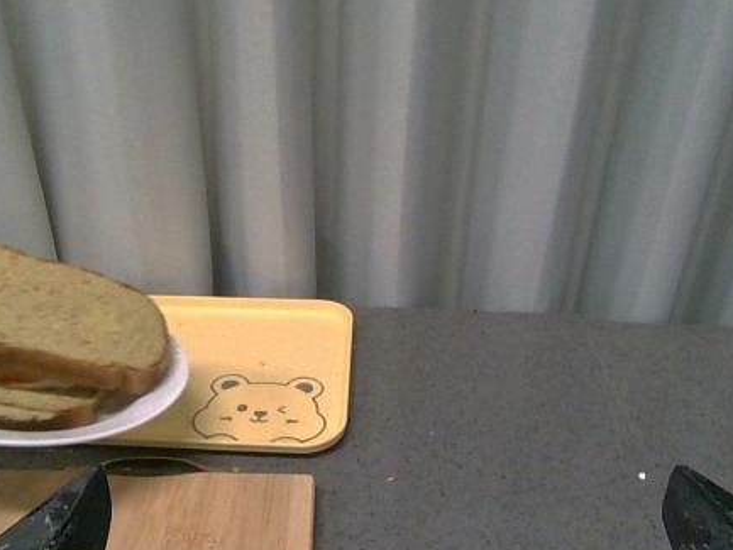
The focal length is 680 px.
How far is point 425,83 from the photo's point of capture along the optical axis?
64.1 cm

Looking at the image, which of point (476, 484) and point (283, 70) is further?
point (283, 70)

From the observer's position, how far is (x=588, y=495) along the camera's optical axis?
0.475 metres

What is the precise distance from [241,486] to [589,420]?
291mm

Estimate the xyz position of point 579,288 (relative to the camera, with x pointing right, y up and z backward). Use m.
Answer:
(0.230, -0.016, -0.751)

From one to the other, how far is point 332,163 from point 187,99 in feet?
0.517

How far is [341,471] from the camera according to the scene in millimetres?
485

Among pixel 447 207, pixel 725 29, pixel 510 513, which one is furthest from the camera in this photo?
pixel 447 207

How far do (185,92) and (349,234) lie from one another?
0.717 ft

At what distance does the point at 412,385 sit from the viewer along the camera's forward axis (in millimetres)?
592

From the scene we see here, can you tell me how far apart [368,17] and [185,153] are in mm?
211

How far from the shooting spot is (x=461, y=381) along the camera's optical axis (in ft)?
1.972

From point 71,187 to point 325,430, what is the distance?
14.71 inches

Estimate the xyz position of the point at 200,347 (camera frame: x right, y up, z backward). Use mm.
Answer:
(-158, -69, -628)

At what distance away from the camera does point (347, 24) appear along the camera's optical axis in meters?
0.643

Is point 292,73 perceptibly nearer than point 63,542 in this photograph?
No

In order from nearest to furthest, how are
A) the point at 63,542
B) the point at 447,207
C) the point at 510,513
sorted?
the point at 63,542, the point at 510,513, the point at 447,207

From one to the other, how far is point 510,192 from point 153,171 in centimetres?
34.9

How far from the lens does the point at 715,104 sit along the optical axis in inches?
24.58

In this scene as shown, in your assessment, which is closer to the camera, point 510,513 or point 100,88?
point 510,513

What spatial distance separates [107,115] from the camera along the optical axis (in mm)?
618

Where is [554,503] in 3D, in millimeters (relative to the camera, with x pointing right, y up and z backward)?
(130, -159, -466)

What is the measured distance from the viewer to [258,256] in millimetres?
706
